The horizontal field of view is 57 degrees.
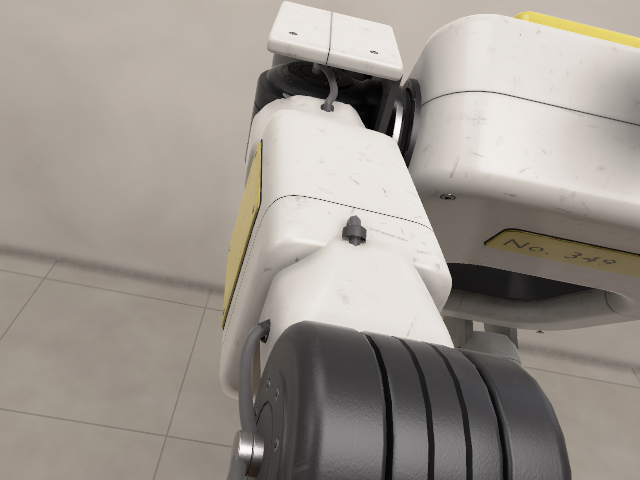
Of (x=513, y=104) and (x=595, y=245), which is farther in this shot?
(x=595, y=245)

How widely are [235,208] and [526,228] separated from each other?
135.4cm

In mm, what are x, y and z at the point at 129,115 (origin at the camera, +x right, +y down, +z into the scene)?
(-530, -346, 1639)

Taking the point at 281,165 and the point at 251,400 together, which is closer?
the point at 251,400

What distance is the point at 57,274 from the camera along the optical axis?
184.8 cm

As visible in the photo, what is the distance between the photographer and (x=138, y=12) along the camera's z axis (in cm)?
149.3

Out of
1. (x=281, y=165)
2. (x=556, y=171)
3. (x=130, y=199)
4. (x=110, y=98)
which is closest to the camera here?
(x=281, y=165)

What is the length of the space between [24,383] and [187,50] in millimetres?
945

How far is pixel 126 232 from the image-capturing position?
184.3 cm

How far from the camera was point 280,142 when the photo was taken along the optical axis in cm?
37.9

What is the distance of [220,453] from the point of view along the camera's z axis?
4.708 feet

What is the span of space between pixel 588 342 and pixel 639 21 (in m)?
1.067

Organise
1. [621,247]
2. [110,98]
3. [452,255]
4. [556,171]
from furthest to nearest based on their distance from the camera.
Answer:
[110,98], [452,255], [621,247], [556,171]

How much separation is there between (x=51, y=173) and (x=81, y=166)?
97 millimetres

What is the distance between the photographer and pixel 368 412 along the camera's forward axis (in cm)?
18.2

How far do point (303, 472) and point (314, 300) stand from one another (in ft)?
0.341

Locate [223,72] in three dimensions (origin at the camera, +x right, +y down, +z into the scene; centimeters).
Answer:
(-25.7, -44.6, 156.9)

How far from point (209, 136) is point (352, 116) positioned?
4.137 ft

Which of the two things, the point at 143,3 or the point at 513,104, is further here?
the point at 143,3

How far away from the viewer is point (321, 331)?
209 mm

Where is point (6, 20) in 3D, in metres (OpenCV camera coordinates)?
(-0.804, -0.563, 1.512)

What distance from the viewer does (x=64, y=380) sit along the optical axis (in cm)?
151.6

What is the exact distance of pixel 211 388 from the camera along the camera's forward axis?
5.245 feet
